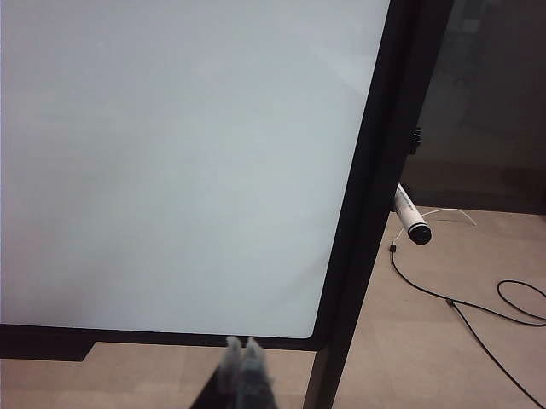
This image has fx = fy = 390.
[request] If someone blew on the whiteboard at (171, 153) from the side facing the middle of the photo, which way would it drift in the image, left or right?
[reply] Left.
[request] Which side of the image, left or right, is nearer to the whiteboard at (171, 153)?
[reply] Left.
